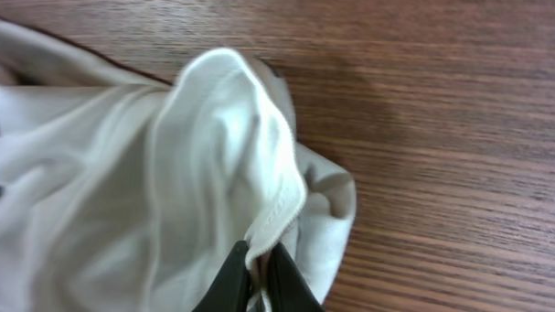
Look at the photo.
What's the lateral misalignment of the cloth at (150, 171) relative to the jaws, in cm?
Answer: left 5 cm
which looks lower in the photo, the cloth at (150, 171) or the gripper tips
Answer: the gripper tips
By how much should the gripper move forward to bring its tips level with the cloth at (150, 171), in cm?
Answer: 4 cm
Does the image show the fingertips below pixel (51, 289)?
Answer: no
